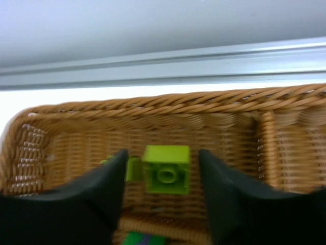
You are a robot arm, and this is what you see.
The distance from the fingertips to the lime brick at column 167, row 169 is 0.013 metres.
